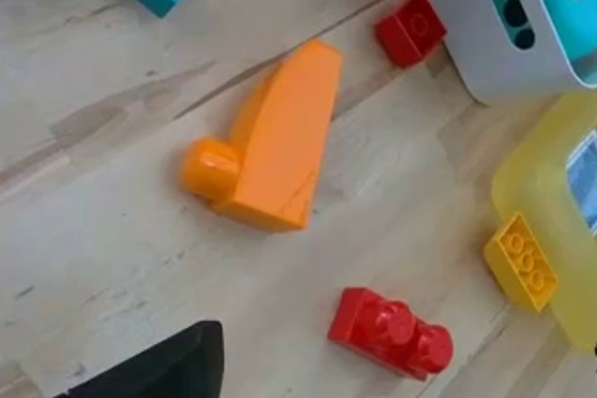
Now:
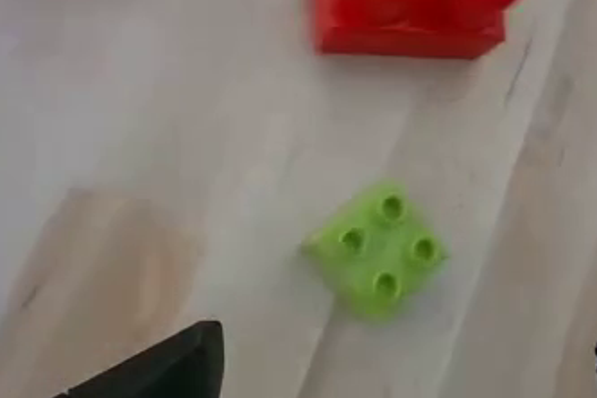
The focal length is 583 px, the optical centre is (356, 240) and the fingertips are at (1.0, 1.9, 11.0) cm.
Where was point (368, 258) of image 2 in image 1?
out of view
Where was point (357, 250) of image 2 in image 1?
out of view
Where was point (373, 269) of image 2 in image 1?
out of view
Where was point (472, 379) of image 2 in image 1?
out of view
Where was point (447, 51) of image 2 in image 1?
[391, 370]
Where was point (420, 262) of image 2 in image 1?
out of view
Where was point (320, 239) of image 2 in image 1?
out of view
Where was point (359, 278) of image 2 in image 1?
out of view
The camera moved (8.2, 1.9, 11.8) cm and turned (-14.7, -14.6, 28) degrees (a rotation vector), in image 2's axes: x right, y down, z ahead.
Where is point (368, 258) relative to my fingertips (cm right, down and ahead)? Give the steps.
Match in image 1: out of view, so can't triangulate
Estimated depth: about 17.1 cm
Right of the camera = (x - centre x) * depth / focal length = (368 - 356) * 17.1 / 583 = 0.4 cm
Down from the camera = (y - centre y) * depth / focal length = (258 - 240) * 17.1 / 583 = 0.5 cm
Offset = (right, down, depth) - fingertips = (0.4, 0.5, 17.1) - (1.0, 1.9, 11.0) = (-0.6, -1.4, 6.1) cm
If I closed now, would that point be between the fingertips? no
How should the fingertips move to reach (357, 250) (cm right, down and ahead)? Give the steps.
Match in image 1: out of view, so can't triangulate
Estimated depth: about 17.1 cm
Right of the camera = (x - centre x) * depth / focal length = (357 - 356) * 17.1 / 583 = 0.0 cm
Down from the camera = (y - centre y) * depth / focal length = (250 - 240) * 17.1 / 583 = 0.3 cm
Offset = (right, down, depth) - fingertips = (0.0, 0.3, 17.1) - (1.0, 1.9, 11.0) = (-1.0, -1.6, 6.1) cm
If I closed now, would that point be between the fingertips? no
